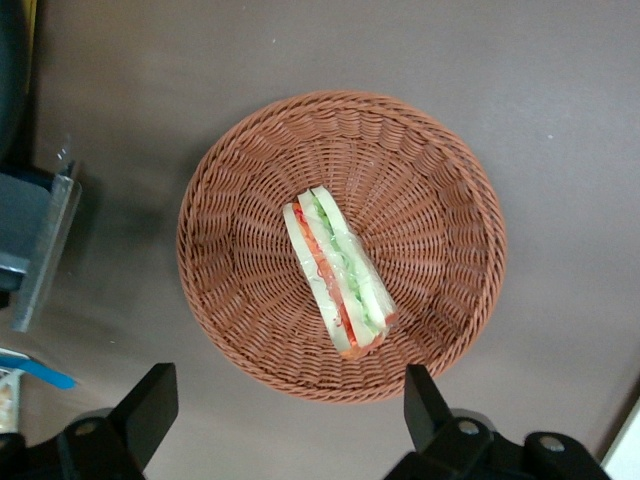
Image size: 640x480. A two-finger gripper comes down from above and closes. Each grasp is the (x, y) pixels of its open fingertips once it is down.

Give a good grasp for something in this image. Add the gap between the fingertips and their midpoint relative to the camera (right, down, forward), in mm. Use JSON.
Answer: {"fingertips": [[288, 283], [385, 247]], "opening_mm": 86, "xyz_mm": [11, 17, 317]}

